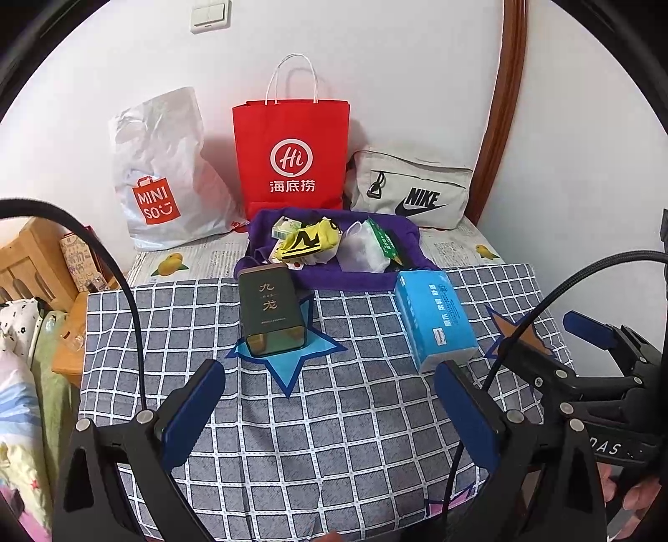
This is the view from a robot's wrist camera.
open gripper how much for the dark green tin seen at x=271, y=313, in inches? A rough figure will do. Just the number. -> 3
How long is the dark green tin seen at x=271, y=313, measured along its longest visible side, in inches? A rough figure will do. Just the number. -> 5
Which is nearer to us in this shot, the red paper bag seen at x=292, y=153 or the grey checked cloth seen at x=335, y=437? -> grey checked cloth
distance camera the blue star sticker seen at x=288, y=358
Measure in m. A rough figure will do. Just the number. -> 0.35
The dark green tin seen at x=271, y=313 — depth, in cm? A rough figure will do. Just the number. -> 33
